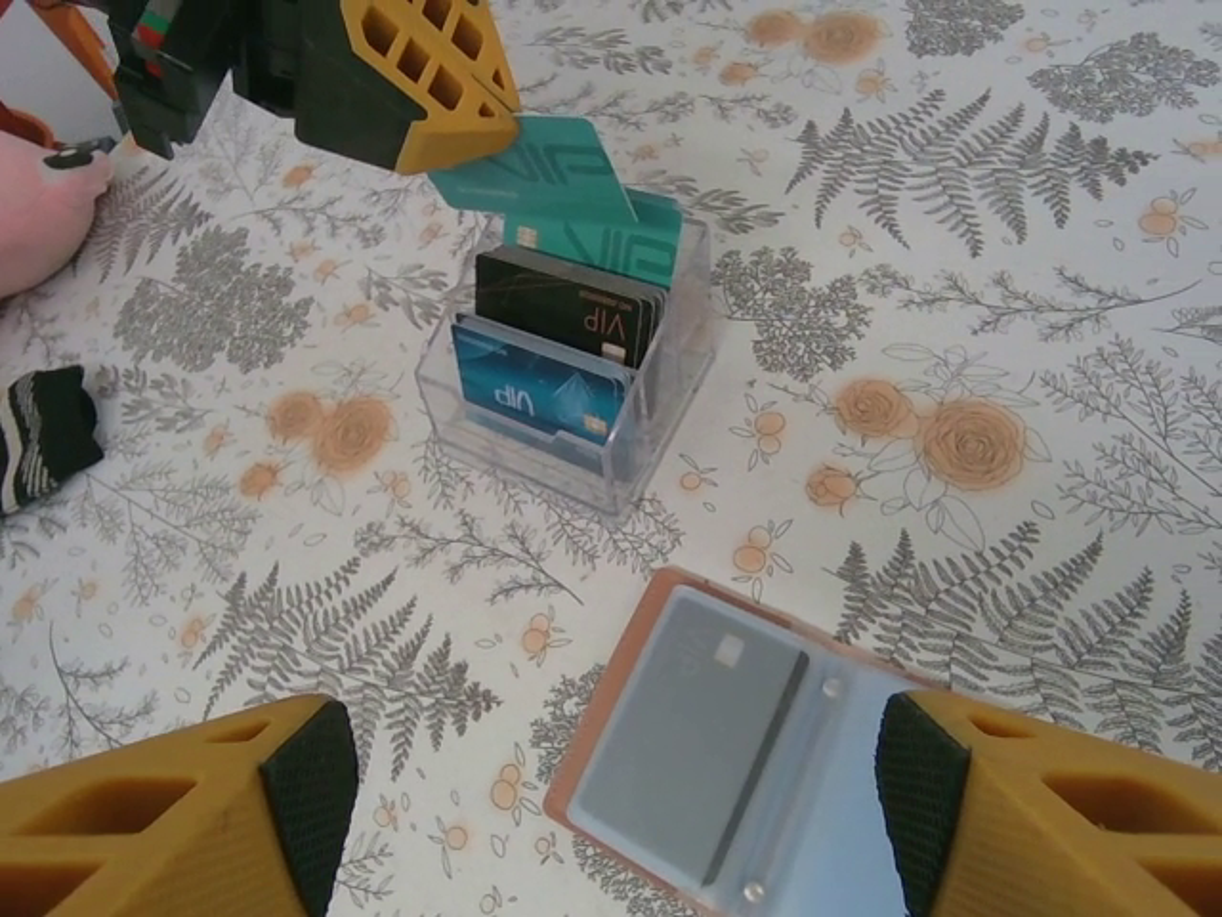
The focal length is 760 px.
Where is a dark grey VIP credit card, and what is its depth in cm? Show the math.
Location: (673, 774)
Edge pixels: (635, 860), (744, 614)
Span in the image = √((744 − 635)² + (860 − 614)²) = 269 px
Actual span ≈ 9.5 cm
Depth = focal length × actual span / span in the image = 760 × 9.5 / 269 = 26.8 cm
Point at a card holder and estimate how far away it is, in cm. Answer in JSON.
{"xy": [604, 476], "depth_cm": 30.6}
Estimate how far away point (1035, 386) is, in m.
0.301
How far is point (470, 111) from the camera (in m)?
0.229
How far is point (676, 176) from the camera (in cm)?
40.2
